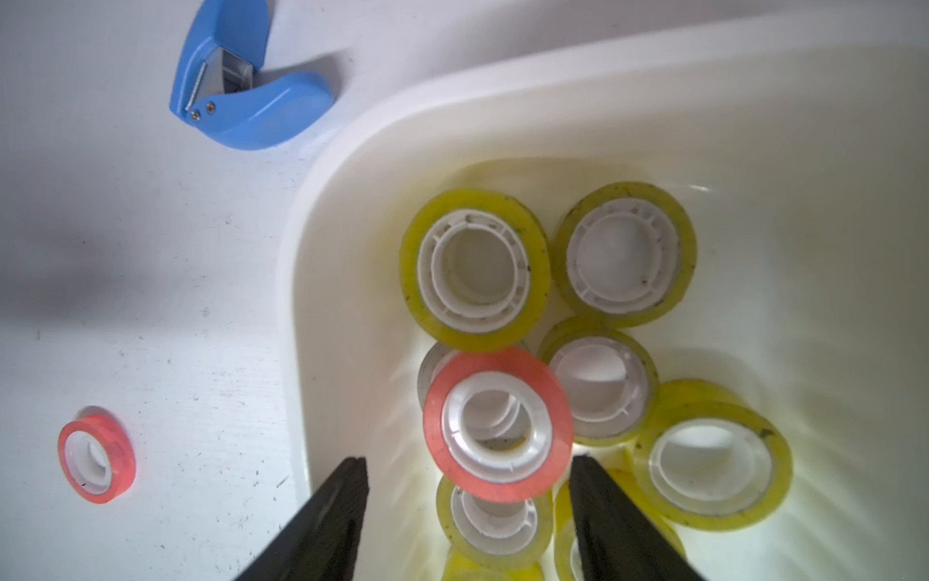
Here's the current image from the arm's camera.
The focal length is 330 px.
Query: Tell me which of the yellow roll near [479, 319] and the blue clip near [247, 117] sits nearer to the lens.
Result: The yellow roll
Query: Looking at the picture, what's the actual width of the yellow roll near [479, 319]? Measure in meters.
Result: 0.047 m
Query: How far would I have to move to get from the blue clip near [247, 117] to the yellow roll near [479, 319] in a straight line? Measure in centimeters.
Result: 11.8 cm
